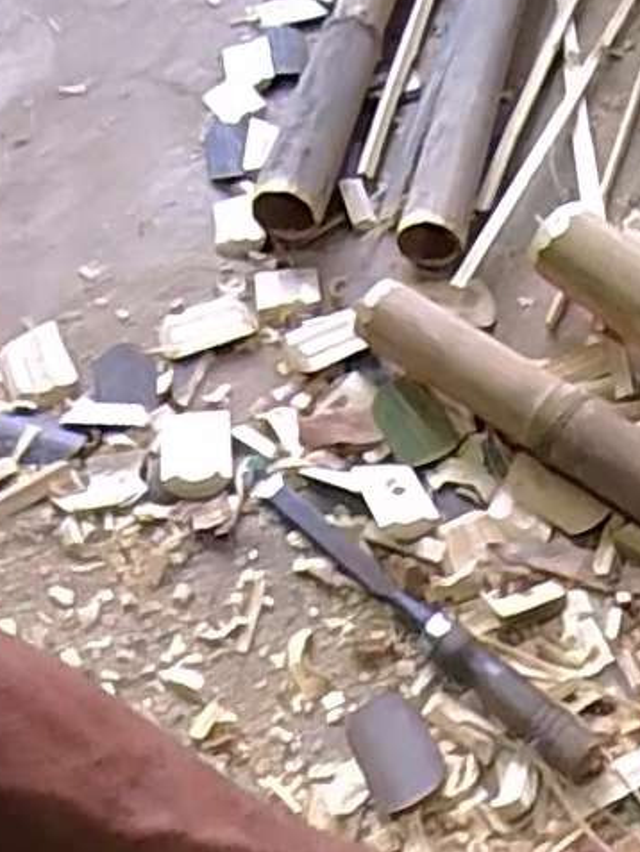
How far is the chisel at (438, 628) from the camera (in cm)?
57.9
